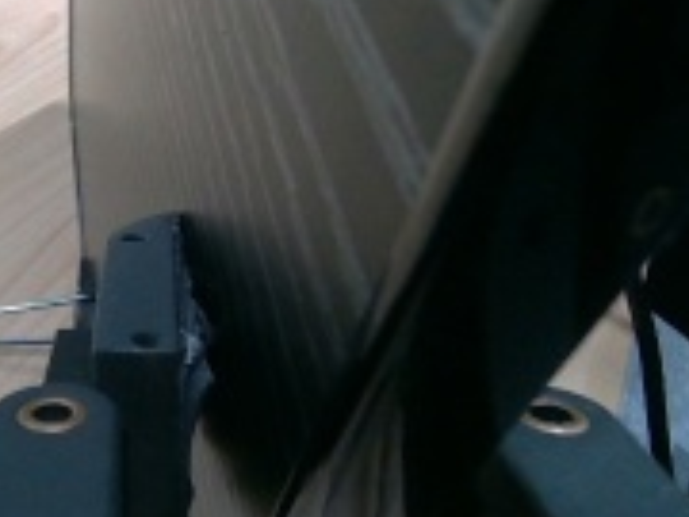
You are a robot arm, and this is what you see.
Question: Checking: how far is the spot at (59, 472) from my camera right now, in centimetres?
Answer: 6

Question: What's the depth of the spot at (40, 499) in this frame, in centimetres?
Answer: 6

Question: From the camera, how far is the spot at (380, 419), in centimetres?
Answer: 7

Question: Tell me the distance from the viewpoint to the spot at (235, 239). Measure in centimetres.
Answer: 9

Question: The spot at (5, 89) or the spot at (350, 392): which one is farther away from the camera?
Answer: spot at (5, 89)

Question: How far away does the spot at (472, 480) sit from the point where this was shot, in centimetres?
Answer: 8

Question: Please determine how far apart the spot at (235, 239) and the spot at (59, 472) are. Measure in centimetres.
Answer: 3

